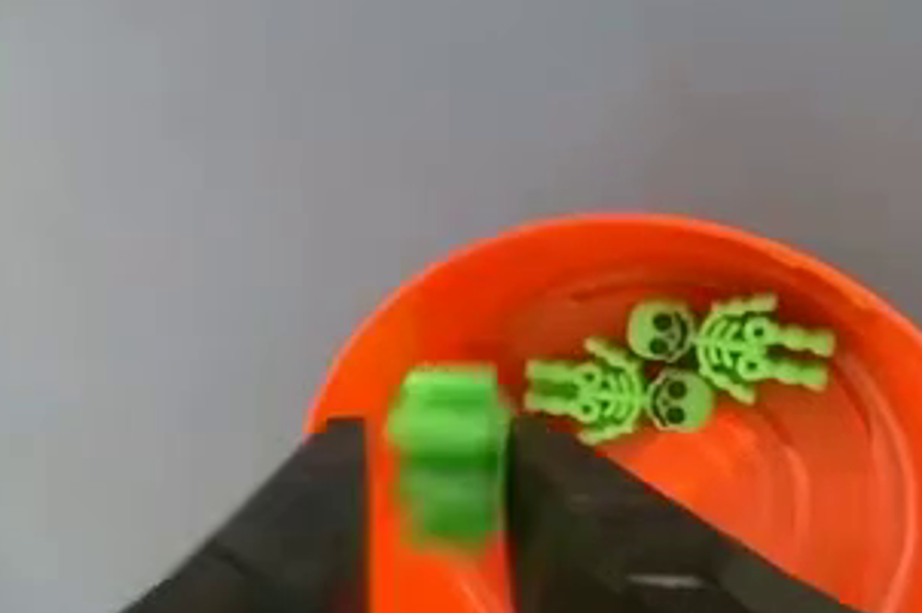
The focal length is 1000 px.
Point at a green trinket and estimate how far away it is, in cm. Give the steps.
Position in the image: (444, 452)
Edges: (450, 364), (450, 550)
Span in the image = 550 - 364 = 186 px
Actual span ≈ 2.2 cm
Distance = focal length · actual span / span in the image = 1000 · 2.2 / 186 = 11.8 cm
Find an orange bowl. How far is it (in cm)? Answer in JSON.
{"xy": [902, 483], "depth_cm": 17.7}
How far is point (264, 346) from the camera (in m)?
0.234
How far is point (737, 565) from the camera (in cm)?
6.9
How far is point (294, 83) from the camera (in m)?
0.220
